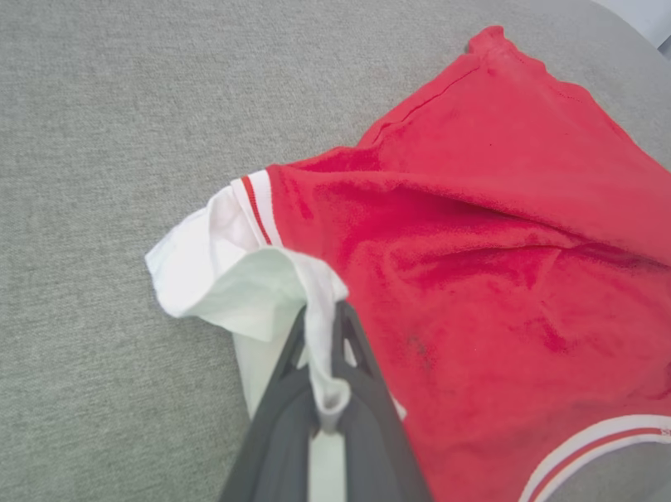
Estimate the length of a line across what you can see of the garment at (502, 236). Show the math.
Physical size ≈ 24.0 cm
Edge pixels: (411, 96), (636, 442)
Size in pixels = √((636 - 411)² + (442 - 96)²) = 413 px
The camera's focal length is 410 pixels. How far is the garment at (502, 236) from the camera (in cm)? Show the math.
Depth = focal length × physical size / size in pixels = 410 × 24.0 / 413 = 23.8 cm
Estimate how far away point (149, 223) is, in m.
0.172
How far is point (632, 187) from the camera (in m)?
0.275
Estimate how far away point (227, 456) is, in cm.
15.0
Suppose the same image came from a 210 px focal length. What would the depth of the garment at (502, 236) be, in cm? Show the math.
Depth = focal length × physical size / size in pixels = 210 × 24.0 / 413 = 12.2 cm
